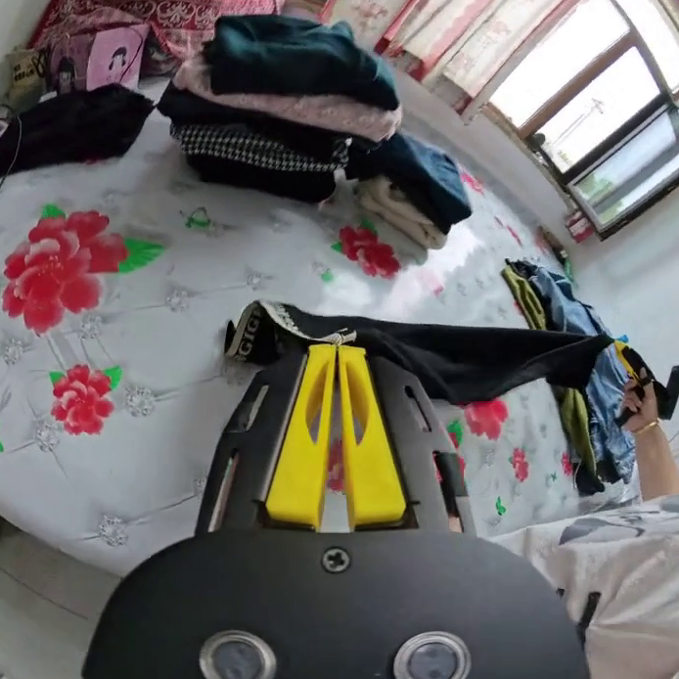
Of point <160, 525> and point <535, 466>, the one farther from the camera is point <535, 466>.
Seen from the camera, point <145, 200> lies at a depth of 433 mm.
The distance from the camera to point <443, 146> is 1675 mm.
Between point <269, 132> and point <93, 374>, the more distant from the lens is point <269, 132>.
